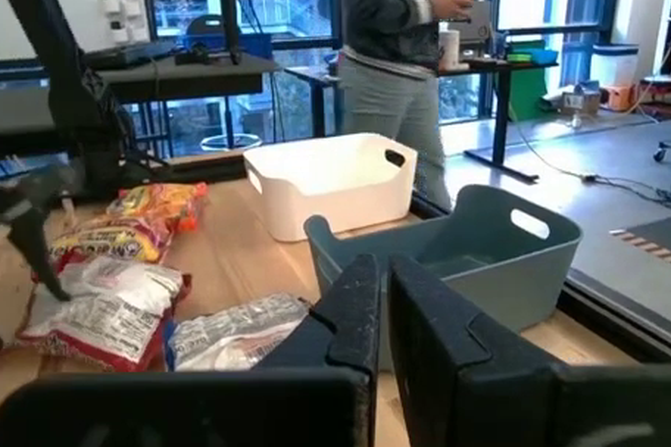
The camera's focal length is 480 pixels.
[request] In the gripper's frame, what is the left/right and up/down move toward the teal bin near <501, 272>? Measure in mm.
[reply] 99mm right and 115mm down
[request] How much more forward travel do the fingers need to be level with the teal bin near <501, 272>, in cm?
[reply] approx. 19.7cm
